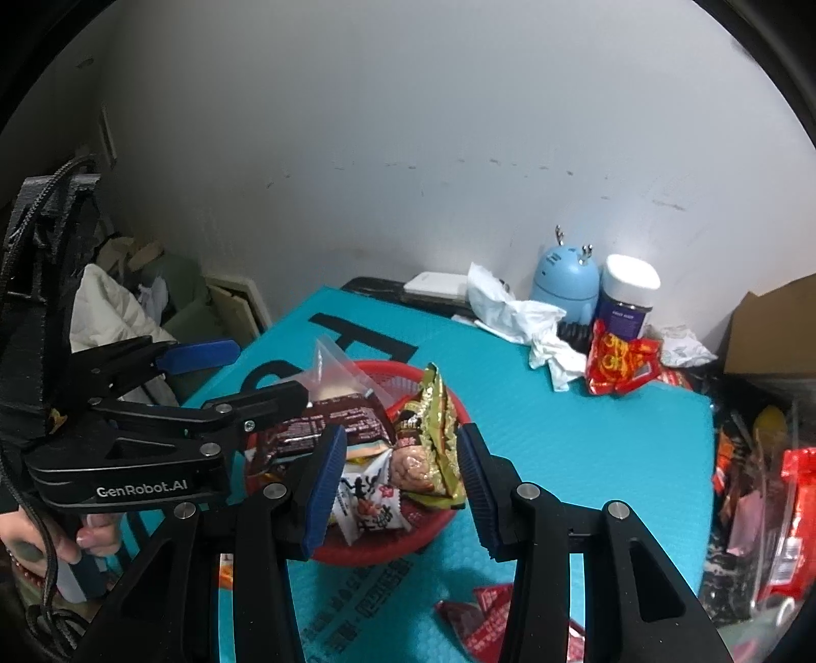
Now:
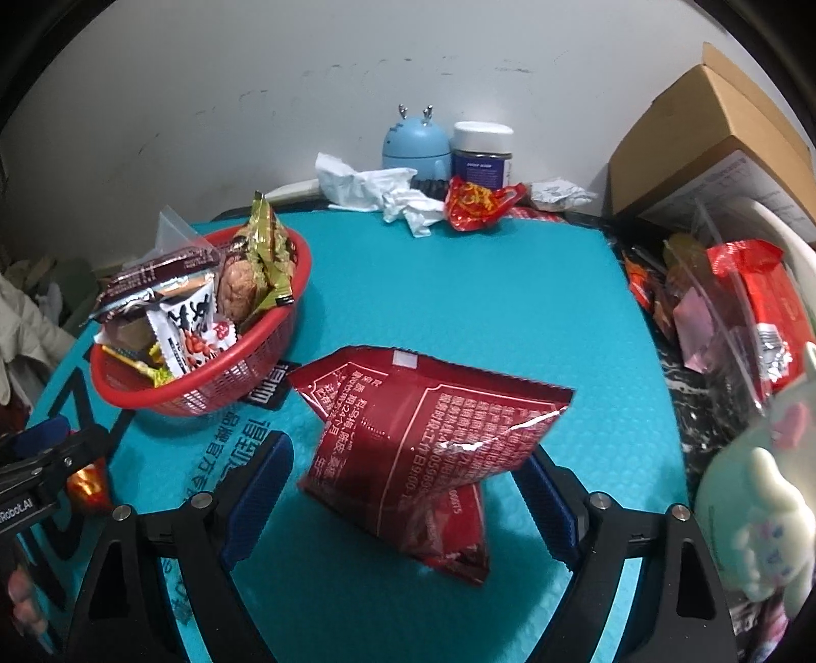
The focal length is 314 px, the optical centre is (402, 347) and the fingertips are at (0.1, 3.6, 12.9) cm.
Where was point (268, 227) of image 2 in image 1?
[440, 405]
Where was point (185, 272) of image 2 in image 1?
[359, 441]
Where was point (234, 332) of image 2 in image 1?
[398, 497]
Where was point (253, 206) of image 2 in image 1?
[426, 372]
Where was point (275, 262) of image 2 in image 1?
[446, 451]
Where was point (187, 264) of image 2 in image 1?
[362, 436]
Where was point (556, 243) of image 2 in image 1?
[671, 420]
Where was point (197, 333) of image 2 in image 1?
[368, 498]
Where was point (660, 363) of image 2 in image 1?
[708, 549]
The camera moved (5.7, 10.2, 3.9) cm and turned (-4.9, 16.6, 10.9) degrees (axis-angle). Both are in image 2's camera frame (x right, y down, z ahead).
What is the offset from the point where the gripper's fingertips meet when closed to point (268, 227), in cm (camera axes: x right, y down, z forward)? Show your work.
In image 1: (440, 405)
Lens distortion: too large to triangulate
Depth by eye ≈ 18.3 cm
Right of the camera ≈ -8.9 cm
Down from the camera ≈ -8.0 cm
Offset = (right, down, depth) - fingertips = (-8.9, -8.0, 18.3) - (0.1, 3.6, 12.9) = (-9.0, -11.6, 5.4) cm
Would the fingertips close on that exact spot? no
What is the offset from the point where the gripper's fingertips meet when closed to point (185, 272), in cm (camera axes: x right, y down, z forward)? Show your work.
In image 1: (359, 441)
Lens distortion: too large to triangulate
Depth by eye ≈ 15.5 cm
Right of the camera ≈ -13.3 cm
Down from the camera ≈ -4.6 cm
Offset = (right, down, depth) - fingertips = (-13.3, -4.6, 15.5) - (0.1, 3.6, 12.9) = (-13.4, -8.2, 2.6) cm
Would the fingertips close on that exact spot? no
